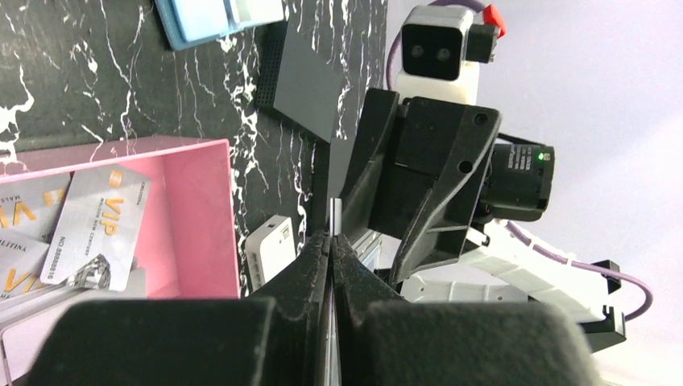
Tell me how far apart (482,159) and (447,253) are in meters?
0.065

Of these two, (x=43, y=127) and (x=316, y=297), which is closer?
(x=316, y=297)

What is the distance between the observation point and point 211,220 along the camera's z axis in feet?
0.896

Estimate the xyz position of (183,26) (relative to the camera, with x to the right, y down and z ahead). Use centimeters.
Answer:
(-12.0, -13.5, 27.3)

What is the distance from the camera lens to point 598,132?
670mm

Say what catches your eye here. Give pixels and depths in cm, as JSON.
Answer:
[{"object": "teal-blue card holder", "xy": [213, 18], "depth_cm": 30.2}, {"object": "white rounded block", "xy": [270, 249], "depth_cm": 41.8}, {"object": "flat black rectangle", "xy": [302, 85], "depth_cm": 42.6}, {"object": "tray", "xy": [197, 217], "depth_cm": 27.8}]

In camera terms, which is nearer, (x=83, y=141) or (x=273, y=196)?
(x=83, y=141)

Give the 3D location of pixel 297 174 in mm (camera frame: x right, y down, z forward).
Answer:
(-54, -31, 497)

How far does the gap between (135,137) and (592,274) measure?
0.490 m

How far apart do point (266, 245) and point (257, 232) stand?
0.021 metres

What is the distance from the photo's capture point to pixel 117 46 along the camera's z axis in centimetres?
24.1

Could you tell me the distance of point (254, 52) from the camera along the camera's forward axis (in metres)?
0.375

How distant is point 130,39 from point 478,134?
0.249m

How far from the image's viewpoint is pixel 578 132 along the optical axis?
2.247 ft

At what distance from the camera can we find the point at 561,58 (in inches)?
26.42

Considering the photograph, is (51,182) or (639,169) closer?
(51,182)

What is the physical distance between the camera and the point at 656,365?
712 millimetres

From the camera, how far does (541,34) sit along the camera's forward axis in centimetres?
67.7
